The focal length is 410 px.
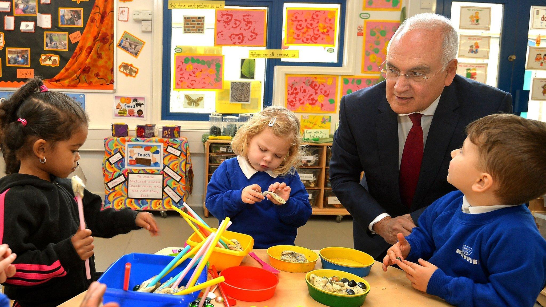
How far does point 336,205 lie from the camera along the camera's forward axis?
416 cm

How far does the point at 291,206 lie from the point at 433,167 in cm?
58

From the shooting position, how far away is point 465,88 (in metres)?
1.66

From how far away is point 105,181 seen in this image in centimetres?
385

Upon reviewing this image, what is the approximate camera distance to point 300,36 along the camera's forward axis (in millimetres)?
4234

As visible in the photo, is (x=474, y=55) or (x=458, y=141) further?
(x=474, y=55)

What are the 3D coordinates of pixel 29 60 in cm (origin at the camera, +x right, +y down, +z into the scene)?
(-244, -93, 407)

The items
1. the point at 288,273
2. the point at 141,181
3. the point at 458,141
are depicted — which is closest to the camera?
the point at 288,273

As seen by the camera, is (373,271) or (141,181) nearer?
(373,271)

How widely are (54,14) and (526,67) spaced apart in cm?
482

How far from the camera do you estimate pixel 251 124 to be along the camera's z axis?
1.71 m

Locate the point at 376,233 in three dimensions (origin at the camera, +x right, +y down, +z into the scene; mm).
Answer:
(402, 310, 1574)

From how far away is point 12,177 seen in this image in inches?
46.9

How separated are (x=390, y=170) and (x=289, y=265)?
0.68 meters

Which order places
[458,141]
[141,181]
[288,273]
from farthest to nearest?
1. [141,181]
2. [458,141]
3. [288,273]

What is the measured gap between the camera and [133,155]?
12.6 ft

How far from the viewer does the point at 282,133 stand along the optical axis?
5.33 feet

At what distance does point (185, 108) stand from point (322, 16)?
5.67 ft

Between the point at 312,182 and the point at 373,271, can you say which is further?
the point at 312,182

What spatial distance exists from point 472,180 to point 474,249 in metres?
0.18

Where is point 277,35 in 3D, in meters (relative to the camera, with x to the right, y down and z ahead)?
(0.04, -1.23, 4.23)

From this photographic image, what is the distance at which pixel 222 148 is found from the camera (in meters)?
3.95

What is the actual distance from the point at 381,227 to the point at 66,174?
3.63ft
